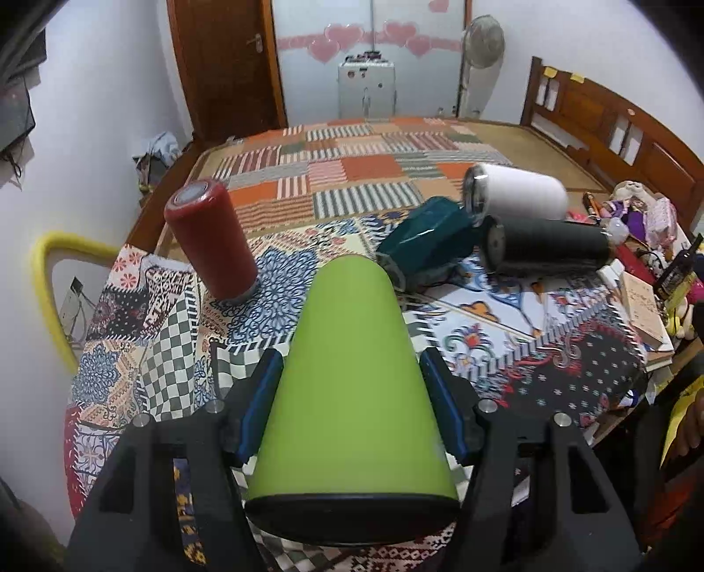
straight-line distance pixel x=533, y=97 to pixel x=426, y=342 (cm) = 178.3
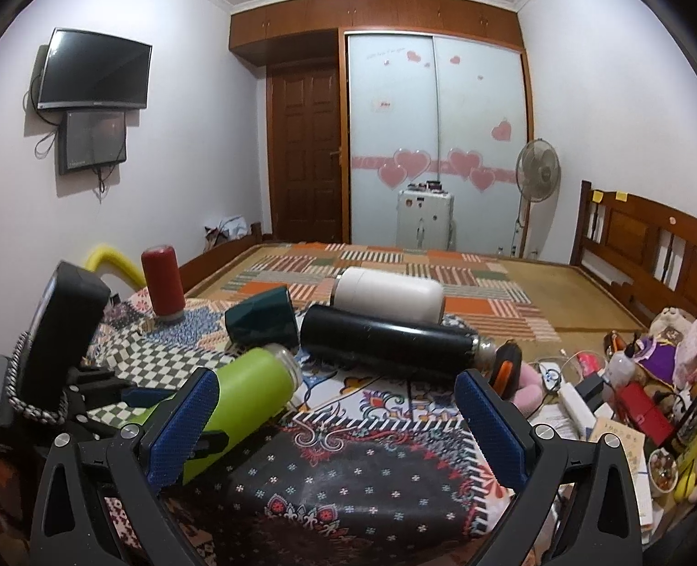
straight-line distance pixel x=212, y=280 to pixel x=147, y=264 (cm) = 72.6
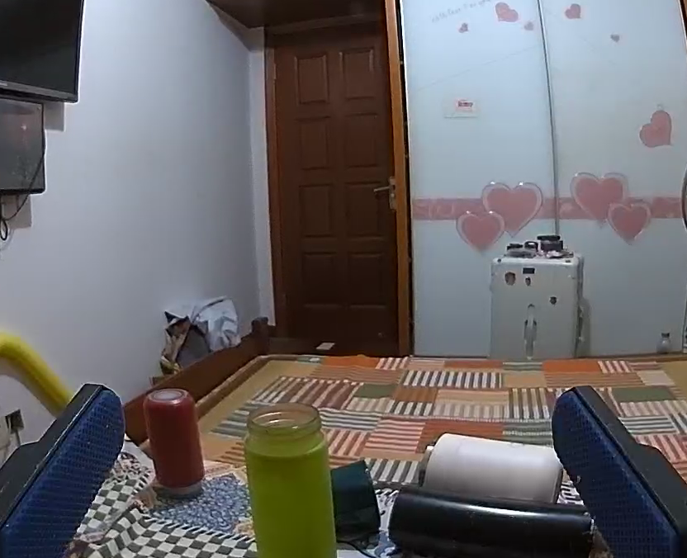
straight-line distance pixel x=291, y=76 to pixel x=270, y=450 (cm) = 299.8
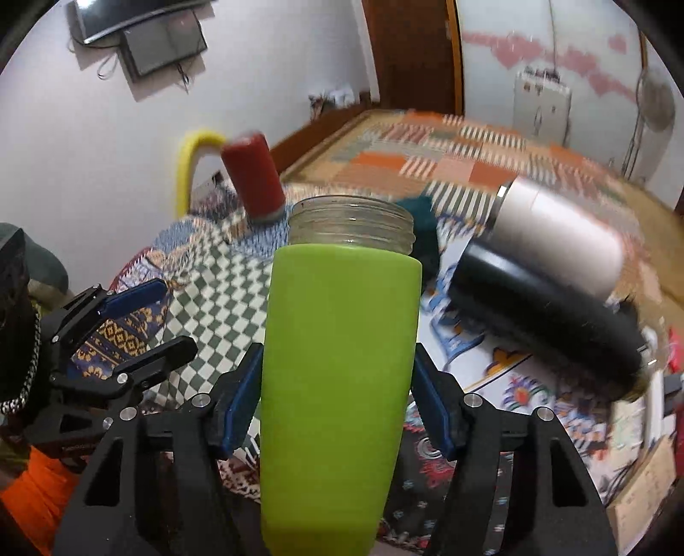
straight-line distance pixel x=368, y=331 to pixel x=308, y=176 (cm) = 80.1
